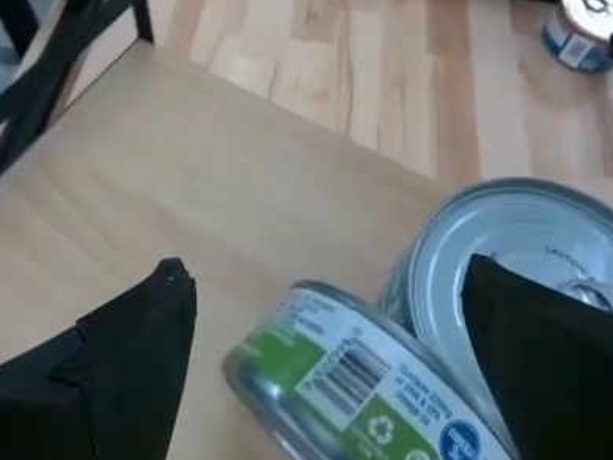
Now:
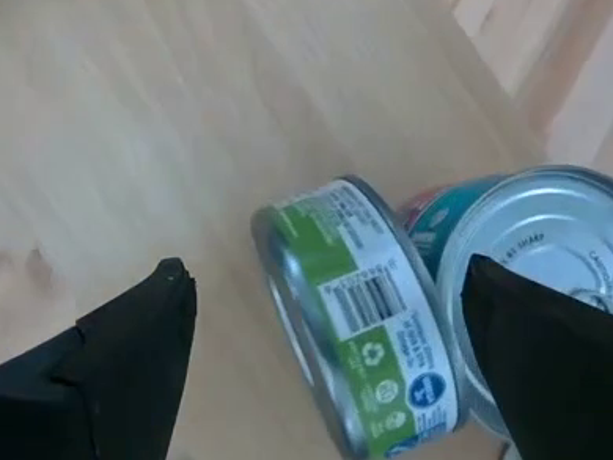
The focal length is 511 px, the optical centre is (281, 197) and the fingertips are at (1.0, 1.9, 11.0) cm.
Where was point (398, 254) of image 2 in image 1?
[358, 320]
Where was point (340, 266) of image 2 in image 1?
[310, 360]
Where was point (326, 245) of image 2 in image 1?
[289, 349]
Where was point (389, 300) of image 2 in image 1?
[369, 366]
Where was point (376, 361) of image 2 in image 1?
[389, 436]
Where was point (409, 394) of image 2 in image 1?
[444, 458]
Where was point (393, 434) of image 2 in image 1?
out of view
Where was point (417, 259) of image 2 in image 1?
[386, 322]
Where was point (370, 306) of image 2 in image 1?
[354, 382]
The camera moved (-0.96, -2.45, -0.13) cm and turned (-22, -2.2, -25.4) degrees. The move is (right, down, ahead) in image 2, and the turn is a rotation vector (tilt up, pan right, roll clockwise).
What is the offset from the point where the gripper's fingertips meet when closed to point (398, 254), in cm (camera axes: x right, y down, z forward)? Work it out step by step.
Same point in image 1: (358, 320)
Lens distortion: small
With the camera's turn undone = (358, 320) rotated by (22, 2.2, 25.4) degrees = (359, 152)
Parallax in y = 152 − 254 = -102 px
Pixels from centre = 152 − 197 = -45 px
Depth = (focal length × move down − pixels from centre × move ahead) ÷ parallax = (511 × (-2.45) − (-45) × (-0.13)) ÷ (-102) = (-1251.95 − 5.85) ÷ (-102) = -1257.8 ÷ (-102) = 12.3 cm
Right of the camera = (x − centre x) × depth ÷ focal length = (398 − 281) × 12.3 ÷ 511 = 2.8 cm
Down from the camera = (y − centre y) × depth ÷ focal length = (254 − 197) × 12.3 ÷ 511 = 1.4 cm
Offset = (right, down, depth) − fingertips = (2.8, 1.4, 12.3) − (1.0, 1.9, 11.0) = (1.8, -0.5, 1.3) cm
Between the fingers? no
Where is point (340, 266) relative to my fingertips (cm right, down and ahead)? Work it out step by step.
Same point in image 1: (310, 360)
Lens distortion: small
With the camera's turn undone = (310, 360) rotated by (22, 2.2, 25.4) degrees = (300, 166)
Parallax in y = 166 − 266 = -100 px
Pixels from centre = 166 − 197 = -31 px
Depth = (focal length × move down − pixels from centre × move ahead) ÷ parallax = (511 × (-2.45) − (-31) × (-0.13)) ÷ (-100) = (-1251.95 − 4.03) ÷ (-100) = -1255.98 ÷ (-100) = 12.6 cm
Right of the camera = (x − centre x) × depth ÷ focal length = (340 − 281) × 12.6 ÷ 511 = 1.5 cm
Down from the camera = (y − centre y) × depth ÷ focal length = (266 − 197) × 12.6 ÷ 511 = 1.7 cm
Offset = (right, down, depth) − fingertips = (1.5, 1.7, 12.6) − (1.0, 1.9, 11.0) = (0.5, -0.2, 1.6) cm
Between the fingers? no
